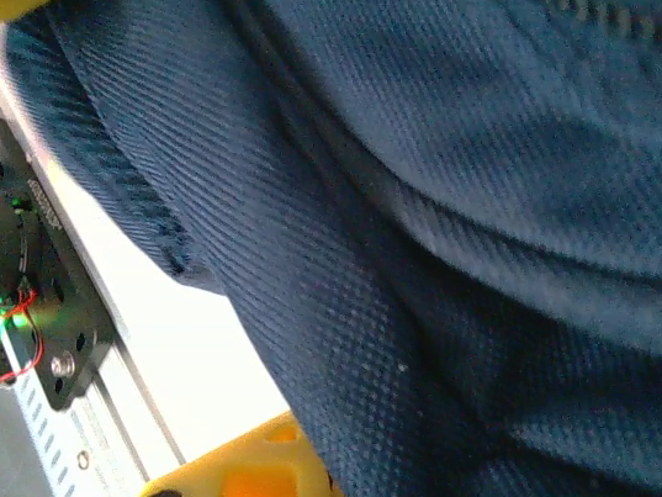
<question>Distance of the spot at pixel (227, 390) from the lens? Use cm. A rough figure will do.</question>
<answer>approx. 19 centimeters</answer>
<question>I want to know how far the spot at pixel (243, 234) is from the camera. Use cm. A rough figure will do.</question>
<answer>approx. 6 centimeters</answer>
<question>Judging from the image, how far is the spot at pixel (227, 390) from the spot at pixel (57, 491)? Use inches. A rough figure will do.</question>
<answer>approx. 7 inches</answer>
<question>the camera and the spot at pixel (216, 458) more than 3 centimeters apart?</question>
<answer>yes</answer>
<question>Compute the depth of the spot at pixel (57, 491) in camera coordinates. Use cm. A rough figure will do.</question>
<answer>approx. 27 centimeters</answer>
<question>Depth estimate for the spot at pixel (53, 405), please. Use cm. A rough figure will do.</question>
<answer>approx. 26 centimeters</answer>
